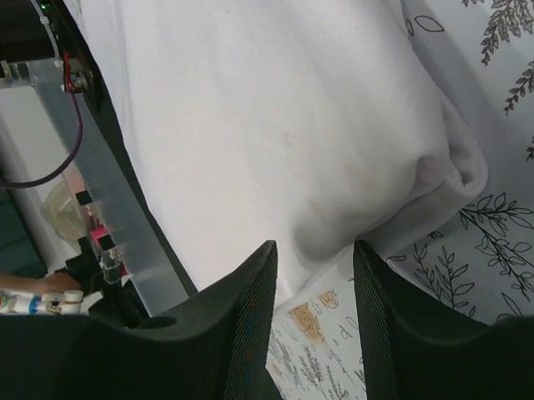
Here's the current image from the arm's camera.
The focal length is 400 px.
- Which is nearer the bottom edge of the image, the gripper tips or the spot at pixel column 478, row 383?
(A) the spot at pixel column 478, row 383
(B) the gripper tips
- (A)
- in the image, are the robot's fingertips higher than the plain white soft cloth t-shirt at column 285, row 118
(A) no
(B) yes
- (A)
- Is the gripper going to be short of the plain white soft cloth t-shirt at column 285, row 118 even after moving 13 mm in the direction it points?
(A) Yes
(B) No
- (A)
